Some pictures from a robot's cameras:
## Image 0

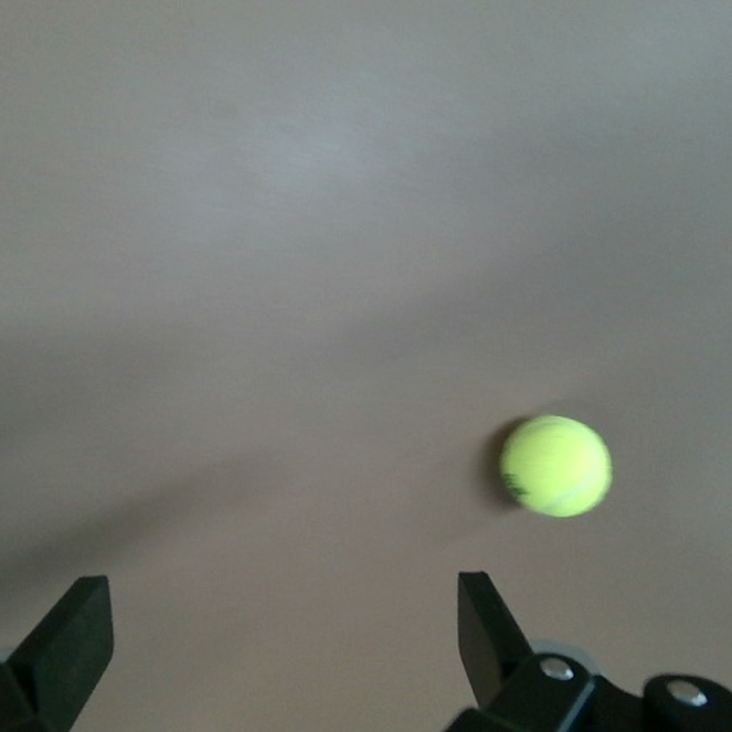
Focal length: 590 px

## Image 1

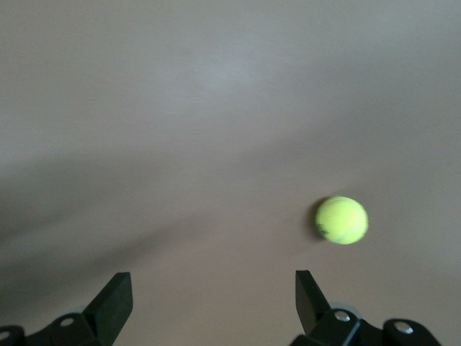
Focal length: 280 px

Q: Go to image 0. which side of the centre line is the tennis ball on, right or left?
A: Right
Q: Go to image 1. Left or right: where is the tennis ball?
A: Right
